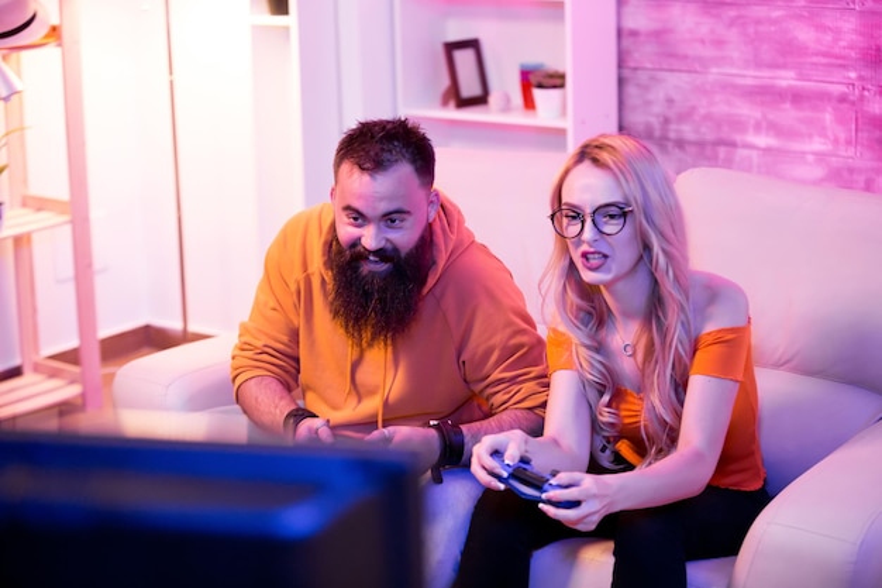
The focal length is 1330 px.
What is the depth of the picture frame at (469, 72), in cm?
401.2
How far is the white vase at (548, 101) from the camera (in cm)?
369.7
